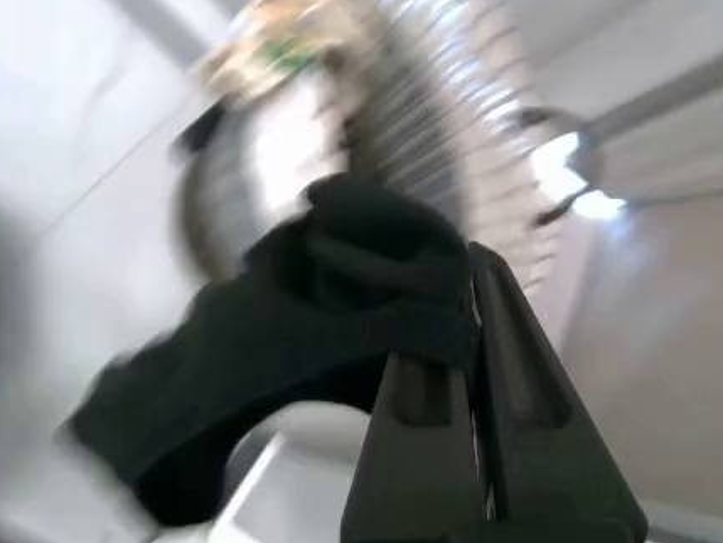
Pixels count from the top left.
What is the depth value of the spot at pixel [405, 149]? I need it in centimetres. Number only.

83.1

At what distance from the camera does the spot at pixel [9, 194] appear? I need it in centimetres. Number only.

76.5

What's the depth to the spot at pixel [90, 241]? I need it in centimetres. Number only.

80.4

